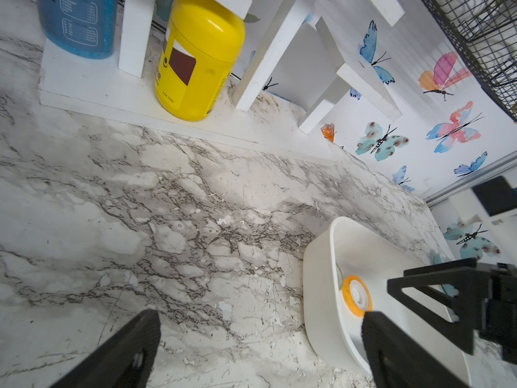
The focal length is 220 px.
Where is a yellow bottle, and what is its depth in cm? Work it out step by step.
Pixel: (204, 37)
Edges: (162, 51), (231, 67)
Apparent span = √((231 - 162)² + (67 - 51)²) = 71 px
True span ≈ 7.1 cm
Distance from the camera = focal length × true span / apparent span = 220 × 7.1 / 71 = 22.0 cm
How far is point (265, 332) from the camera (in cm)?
22.2
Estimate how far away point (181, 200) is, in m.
0.240
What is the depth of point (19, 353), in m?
0.131
